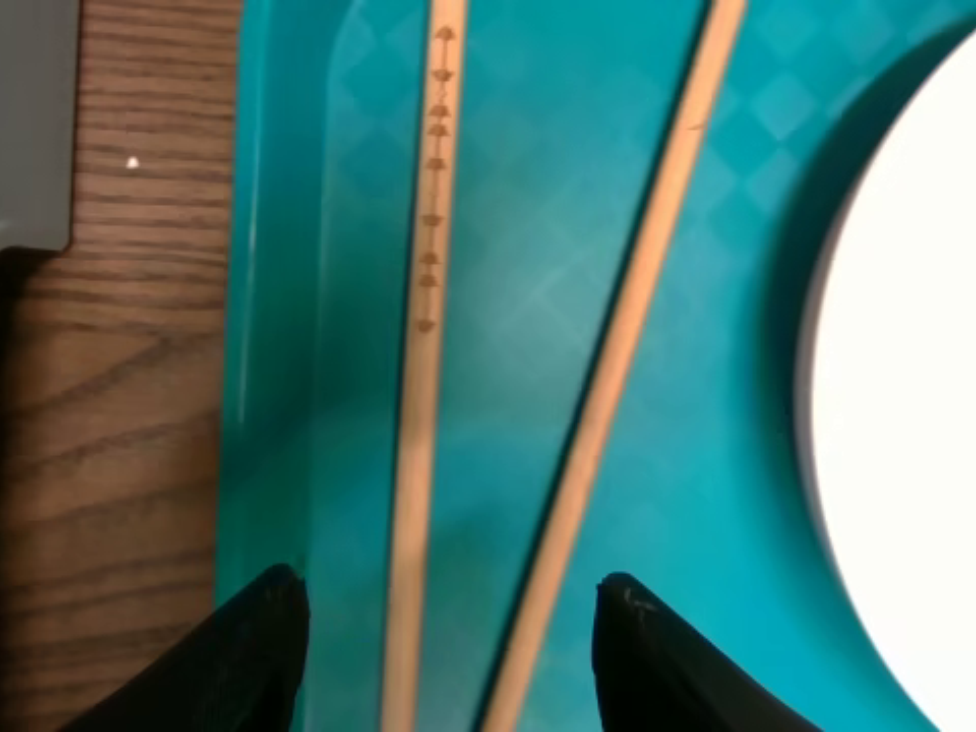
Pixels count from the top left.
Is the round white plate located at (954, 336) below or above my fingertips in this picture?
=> above
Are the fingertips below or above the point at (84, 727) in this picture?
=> above
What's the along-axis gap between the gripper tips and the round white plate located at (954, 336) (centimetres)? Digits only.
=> 6.1
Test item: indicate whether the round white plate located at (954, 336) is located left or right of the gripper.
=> right
